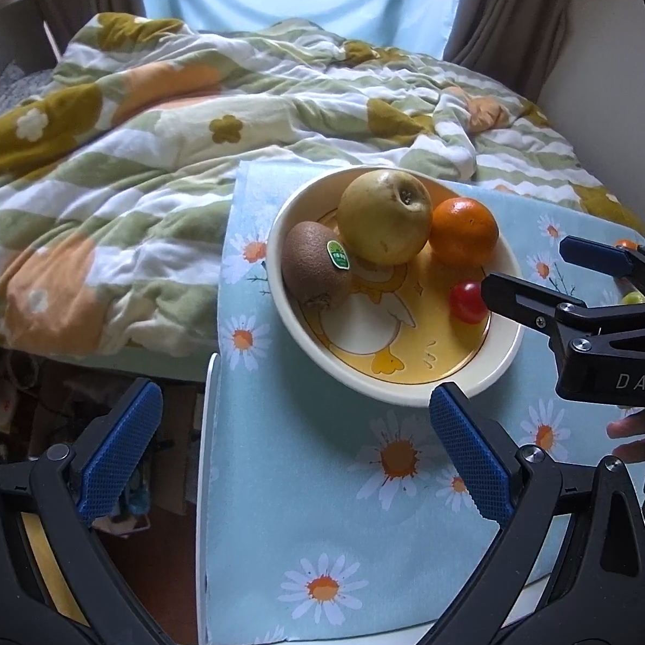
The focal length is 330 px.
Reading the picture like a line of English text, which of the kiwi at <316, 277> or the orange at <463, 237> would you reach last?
the orange

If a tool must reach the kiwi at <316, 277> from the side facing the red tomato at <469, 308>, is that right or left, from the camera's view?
right

